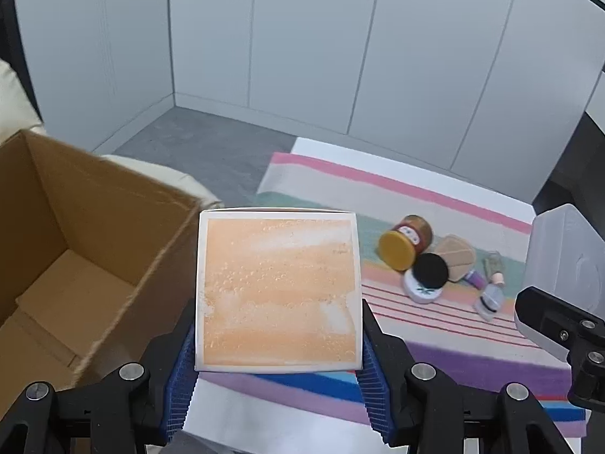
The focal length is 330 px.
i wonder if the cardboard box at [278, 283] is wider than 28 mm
yes

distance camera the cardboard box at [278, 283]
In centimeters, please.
9.9 cm

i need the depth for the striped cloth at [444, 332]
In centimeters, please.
37.4 cm

